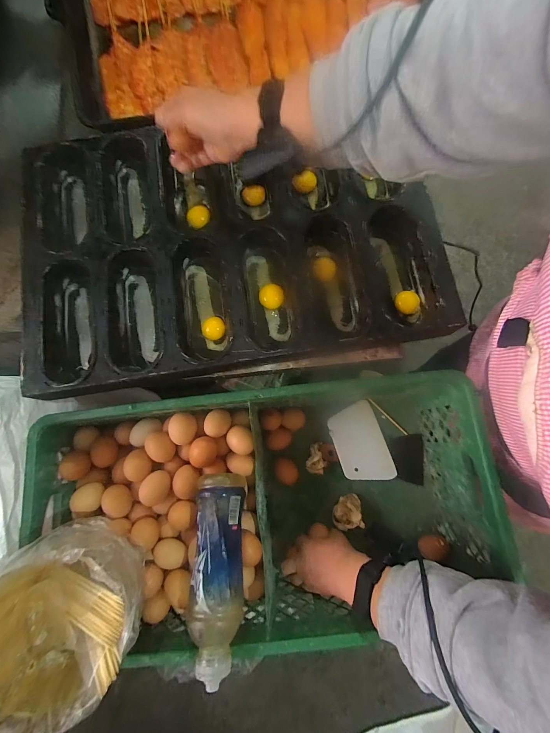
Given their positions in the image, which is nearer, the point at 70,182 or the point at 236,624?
the point at 236,624

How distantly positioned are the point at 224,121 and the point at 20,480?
1.748 feet

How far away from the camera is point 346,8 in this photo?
1.722 feet

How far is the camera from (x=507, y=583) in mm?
287

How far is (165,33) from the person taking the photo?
518 mm

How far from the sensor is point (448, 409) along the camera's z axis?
0.46 meters

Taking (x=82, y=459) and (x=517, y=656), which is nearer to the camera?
(x=517, y=656)

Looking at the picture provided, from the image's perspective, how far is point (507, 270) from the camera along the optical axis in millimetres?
1180

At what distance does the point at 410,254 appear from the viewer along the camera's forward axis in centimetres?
43.7

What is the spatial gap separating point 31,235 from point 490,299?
55.63 inches

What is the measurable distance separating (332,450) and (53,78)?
89.8 cm

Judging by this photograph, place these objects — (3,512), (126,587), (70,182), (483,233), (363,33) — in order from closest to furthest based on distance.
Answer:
(363,33) < (126,587) < (3,512) < (70,182) < (483,233)

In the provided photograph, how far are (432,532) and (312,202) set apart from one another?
60.5 centimetres

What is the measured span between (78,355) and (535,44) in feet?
1.81

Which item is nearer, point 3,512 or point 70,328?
point 3,512

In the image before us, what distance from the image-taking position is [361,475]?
52.6 centimetres

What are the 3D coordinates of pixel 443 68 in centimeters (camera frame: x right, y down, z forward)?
(12.1, -21.2, 21.4)

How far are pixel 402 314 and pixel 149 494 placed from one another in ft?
1.50

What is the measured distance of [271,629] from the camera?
0.38 meters

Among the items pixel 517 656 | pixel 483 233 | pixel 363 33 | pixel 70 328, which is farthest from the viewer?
pixel 483 233

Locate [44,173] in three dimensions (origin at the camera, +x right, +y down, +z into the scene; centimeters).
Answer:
(-36.5, -30.5, 47.9)

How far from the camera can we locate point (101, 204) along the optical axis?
46.5cm

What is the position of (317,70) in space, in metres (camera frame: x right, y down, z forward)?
(0.040, -0.273, 0.280)
